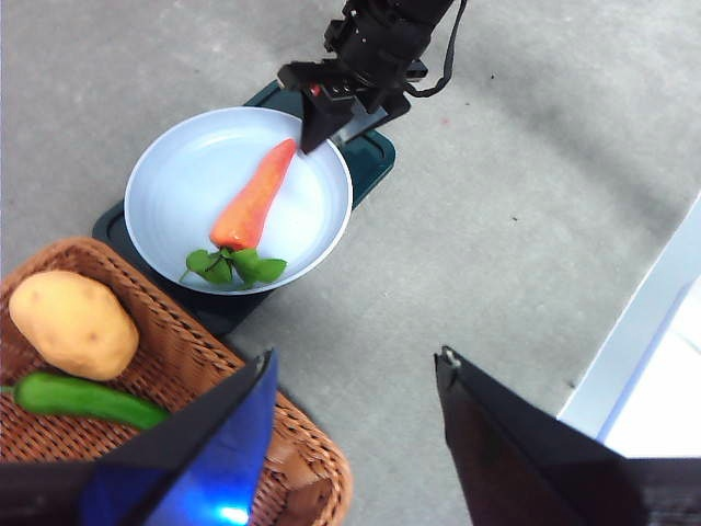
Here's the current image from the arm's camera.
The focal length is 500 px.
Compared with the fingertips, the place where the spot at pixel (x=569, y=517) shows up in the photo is lower.
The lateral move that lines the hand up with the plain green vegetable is 193 millimeters to the left.
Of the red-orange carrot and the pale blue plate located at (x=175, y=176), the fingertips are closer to the red-orange carrot.
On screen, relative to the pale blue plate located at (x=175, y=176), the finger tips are lower.
